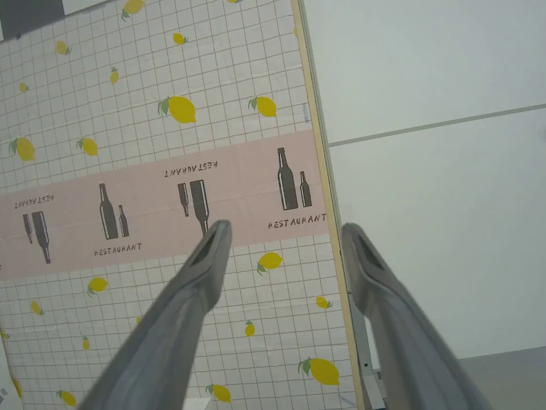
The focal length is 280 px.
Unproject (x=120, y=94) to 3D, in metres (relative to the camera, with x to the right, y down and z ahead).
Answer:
(-0.490, -0.358, 0.899)

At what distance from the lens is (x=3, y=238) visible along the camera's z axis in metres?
0.99

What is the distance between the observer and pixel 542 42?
0.86 metres

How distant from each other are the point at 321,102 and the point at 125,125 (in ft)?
2.16

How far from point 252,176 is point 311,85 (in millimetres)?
319

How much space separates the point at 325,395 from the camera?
0.82 m

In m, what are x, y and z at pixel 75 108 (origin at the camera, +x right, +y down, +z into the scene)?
(-0.657, -0.323, 0.925)

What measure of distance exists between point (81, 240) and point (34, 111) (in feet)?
1.58

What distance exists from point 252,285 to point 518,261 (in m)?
0.87

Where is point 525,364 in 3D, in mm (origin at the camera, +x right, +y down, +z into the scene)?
(846, 534, 885)

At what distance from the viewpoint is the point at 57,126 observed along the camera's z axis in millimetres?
939

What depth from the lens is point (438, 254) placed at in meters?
0.93

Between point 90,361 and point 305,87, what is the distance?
3.821 ft

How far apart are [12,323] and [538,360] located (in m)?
1.86

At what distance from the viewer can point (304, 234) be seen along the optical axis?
822mm

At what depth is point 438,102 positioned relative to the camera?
921 mm

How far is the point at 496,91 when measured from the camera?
890 millimetres

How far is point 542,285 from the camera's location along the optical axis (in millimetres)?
871
